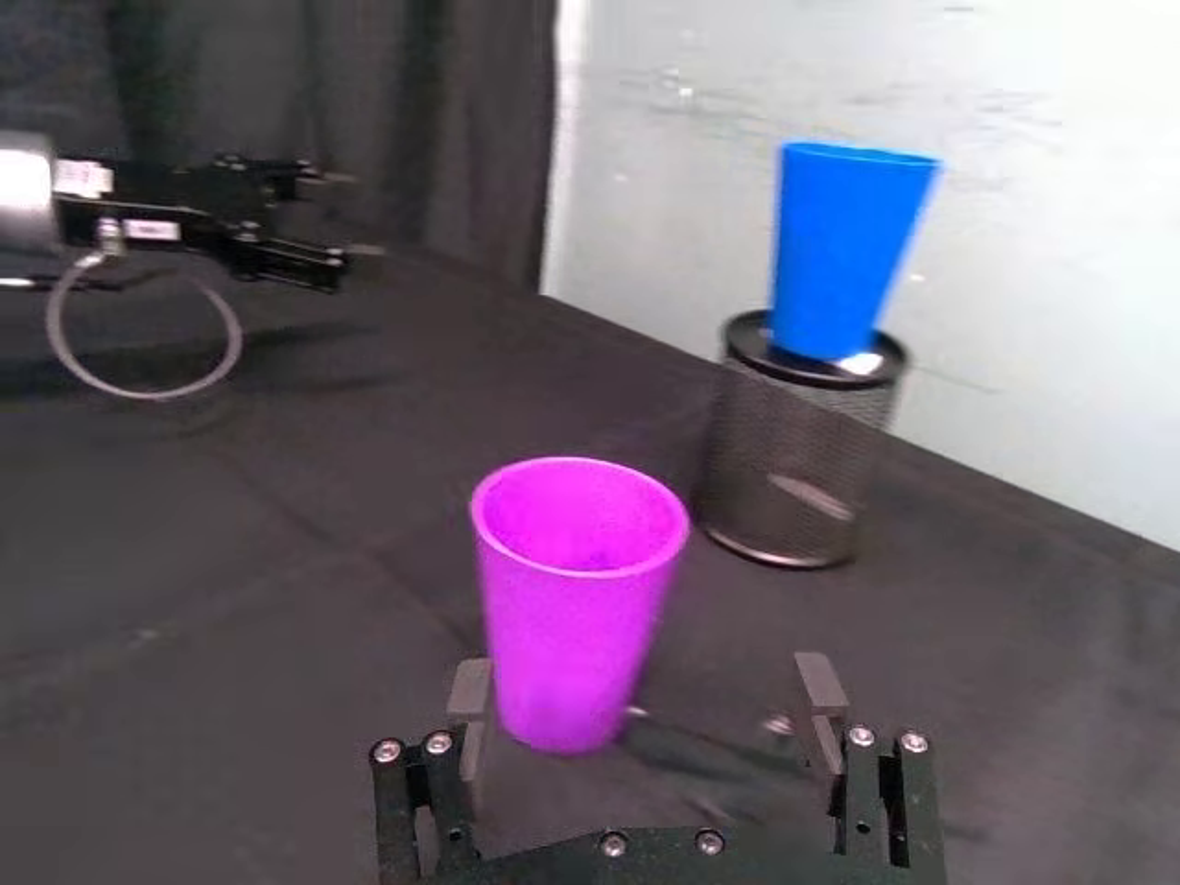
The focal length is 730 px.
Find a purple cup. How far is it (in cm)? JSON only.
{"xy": [579, 535], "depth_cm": 26.1}
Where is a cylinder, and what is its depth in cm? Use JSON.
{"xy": [797, 437], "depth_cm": 31.1}
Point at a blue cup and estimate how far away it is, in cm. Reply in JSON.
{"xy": [850, 201], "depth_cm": 27.3}
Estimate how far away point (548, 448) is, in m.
0.424
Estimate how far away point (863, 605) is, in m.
0.323
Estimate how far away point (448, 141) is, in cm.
93.1
